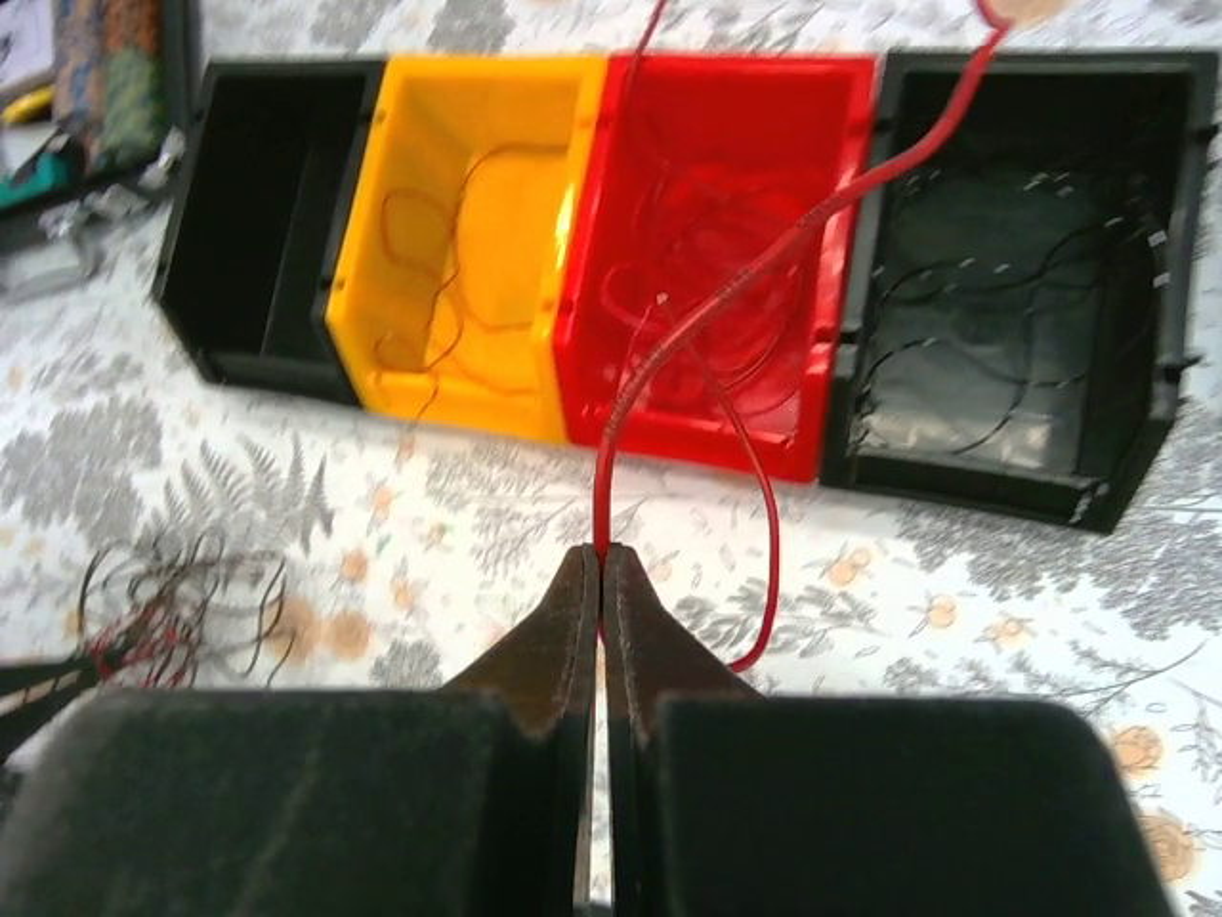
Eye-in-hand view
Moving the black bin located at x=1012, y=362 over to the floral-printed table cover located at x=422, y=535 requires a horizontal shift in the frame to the left.
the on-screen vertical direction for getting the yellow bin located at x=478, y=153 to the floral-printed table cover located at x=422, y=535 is down
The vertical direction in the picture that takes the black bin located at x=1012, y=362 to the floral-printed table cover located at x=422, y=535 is down.
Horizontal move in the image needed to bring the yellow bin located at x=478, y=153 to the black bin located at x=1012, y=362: right.
